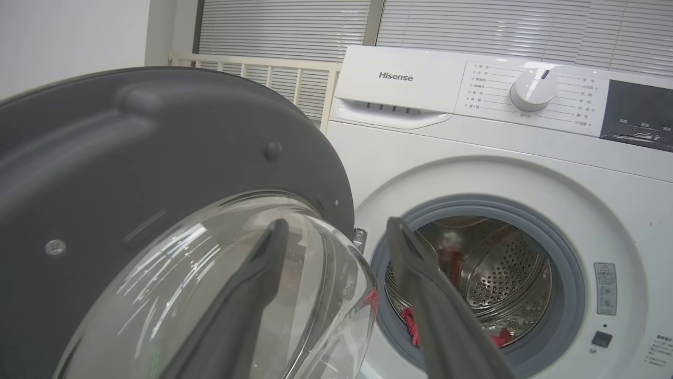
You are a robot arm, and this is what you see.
What's the actual width across the round knob?
Answer:
around 5.2 centimetres
Using depth, how far is the white washing machine at (x=508, y=150) from the round knob at (x=536, y=85)?
Answer:
around 9.3 centimetres
